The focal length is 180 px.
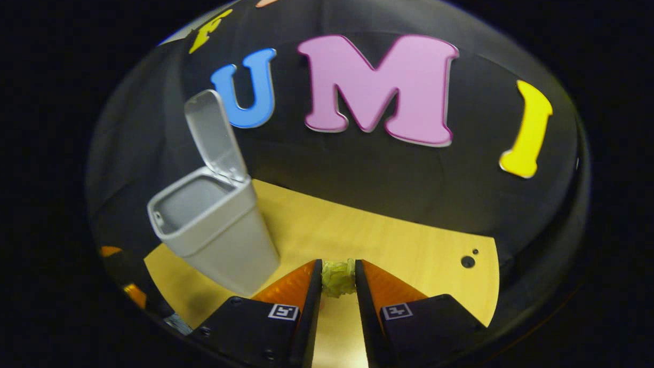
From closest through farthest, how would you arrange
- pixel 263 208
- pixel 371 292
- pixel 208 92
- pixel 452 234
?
pixel 371 292
pixel 208 92
pixel 452 234
pixel 263 208

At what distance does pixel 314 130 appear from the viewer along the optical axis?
0.444 meters

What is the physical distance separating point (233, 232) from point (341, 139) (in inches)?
13.90

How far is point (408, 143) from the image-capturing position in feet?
1.194

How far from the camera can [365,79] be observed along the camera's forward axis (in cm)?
29.7

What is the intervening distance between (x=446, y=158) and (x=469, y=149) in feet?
0.236

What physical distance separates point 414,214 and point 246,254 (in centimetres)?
51.7

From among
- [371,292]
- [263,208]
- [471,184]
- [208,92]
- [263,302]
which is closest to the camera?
[263,302]

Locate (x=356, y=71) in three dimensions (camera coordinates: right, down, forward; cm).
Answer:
(6.2, -28.1, 29.0)

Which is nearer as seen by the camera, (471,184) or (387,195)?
(471,184)

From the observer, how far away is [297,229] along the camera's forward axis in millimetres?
535

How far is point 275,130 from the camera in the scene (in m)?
0.494

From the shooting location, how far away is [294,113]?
42.8 cm

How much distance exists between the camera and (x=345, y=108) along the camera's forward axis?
36.6 centimetres

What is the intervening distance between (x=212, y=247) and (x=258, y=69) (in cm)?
51.4

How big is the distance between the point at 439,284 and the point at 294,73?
736mm

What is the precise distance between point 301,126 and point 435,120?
13.67 inches

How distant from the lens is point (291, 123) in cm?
45.4

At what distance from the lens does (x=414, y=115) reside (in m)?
0.310

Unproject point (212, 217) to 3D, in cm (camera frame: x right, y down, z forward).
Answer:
(-17.4, 5.6, 21.0)

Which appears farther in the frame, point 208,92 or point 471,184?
point 471,184

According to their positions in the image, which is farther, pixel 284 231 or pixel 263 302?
pixel 284 231

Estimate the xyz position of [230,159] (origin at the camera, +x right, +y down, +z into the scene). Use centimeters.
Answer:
(-17.1, -5.0, 26.4)
